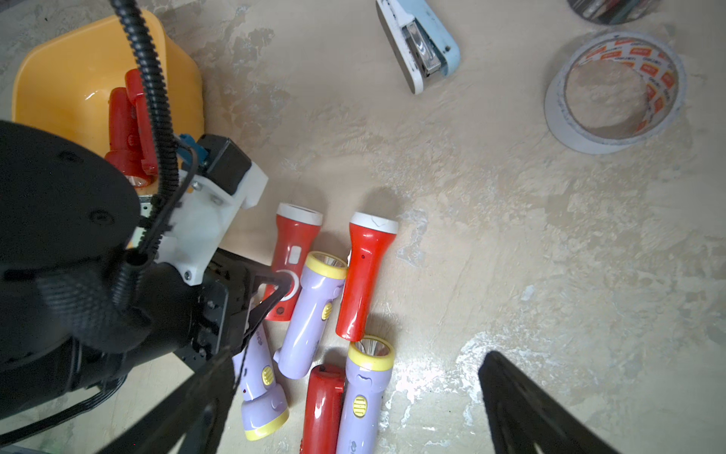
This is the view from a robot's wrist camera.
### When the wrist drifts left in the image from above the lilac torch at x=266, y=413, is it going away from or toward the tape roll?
Away from.

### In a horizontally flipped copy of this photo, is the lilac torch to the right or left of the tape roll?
Right.

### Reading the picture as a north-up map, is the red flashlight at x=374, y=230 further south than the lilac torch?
No.

